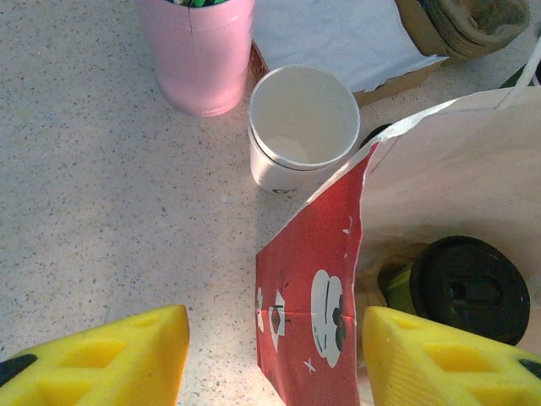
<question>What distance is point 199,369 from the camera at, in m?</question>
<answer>The depth of point 199,369 is 0.312 m.</answer>
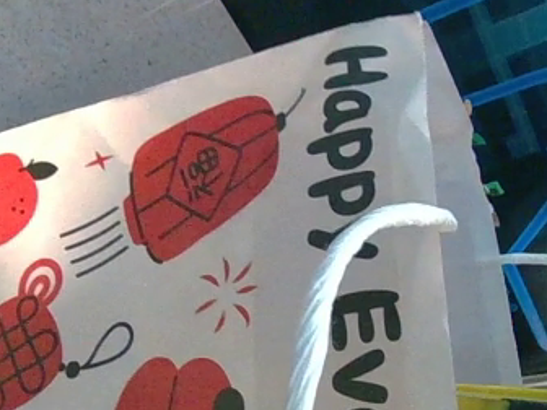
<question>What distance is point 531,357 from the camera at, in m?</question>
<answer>The depth of point 531,357 is 0.995 m.</answer>
